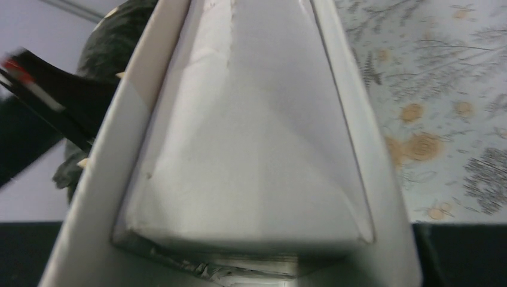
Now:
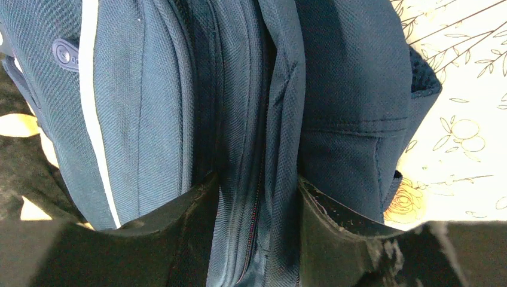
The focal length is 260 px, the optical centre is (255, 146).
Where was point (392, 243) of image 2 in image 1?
on the gripper
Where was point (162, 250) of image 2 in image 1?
on the gripper
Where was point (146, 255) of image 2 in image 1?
on the gripper
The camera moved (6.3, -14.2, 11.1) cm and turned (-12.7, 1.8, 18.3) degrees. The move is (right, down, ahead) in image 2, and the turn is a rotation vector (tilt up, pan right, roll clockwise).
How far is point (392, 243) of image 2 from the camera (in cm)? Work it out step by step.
In image 1: it moves with the camera, so can't triangulate
Depth by eye ≈ 4.3 cm
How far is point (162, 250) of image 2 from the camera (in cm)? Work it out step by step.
In image 1: it moves with the camera, so can't triangulate
Depth by eye ≈ 6.1 cm
